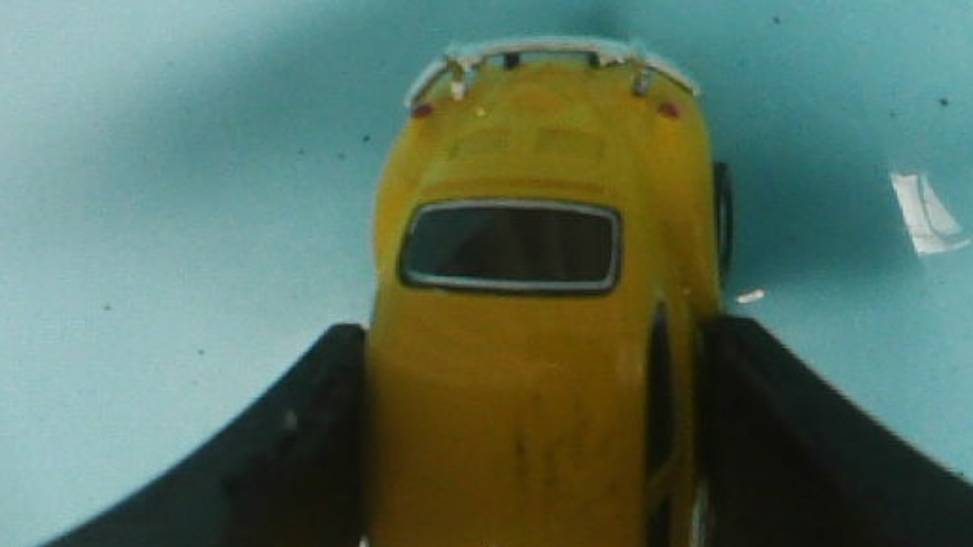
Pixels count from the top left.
In the gripper's frame, what is the left/right and up/down move toward the yellow beetle located at (549,245), in cm?
Answer: 0.1 cm to the right, 2.6 cm up
